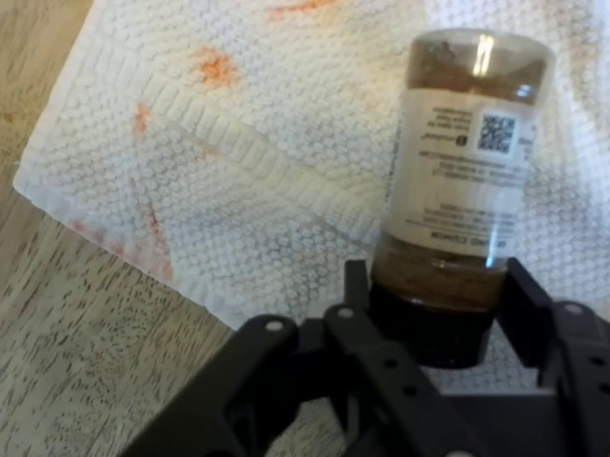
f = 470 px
far object the spot at (293,295) vs the spot at (440,35): spot at (293,295)
the spot at (49,257) depth value (inches): 8.5
the spot at (151,275) or the spot at (504,242) nearer camera: spot at (504,242)
lens-to-spot at (243,280) distance (inches): 8.0
distance from camera to the spot at (24,338) (inches): 8.8
measured distance the spot at (151,275) to the spot at (440,35) (inches): 5.9
